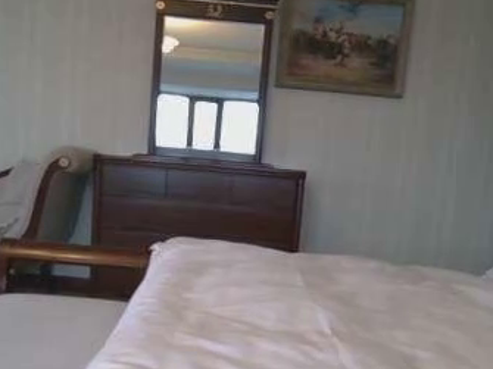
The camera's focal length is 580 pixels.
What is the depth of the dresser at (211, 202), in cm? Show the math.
Real span ≈ 112.8 cm
Edge pixels: (94, 201), (301, 204)
Apparent span = √((301 - 94)² + (204 - 201)²) = 207 px
Depth = focal length × real span / apparent span = 580 × 112.8 / 207 = 316.1 cm
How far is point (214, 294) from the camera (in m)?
1.031
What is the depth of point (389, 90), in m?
3.585
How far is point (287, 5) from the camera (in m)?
3.471
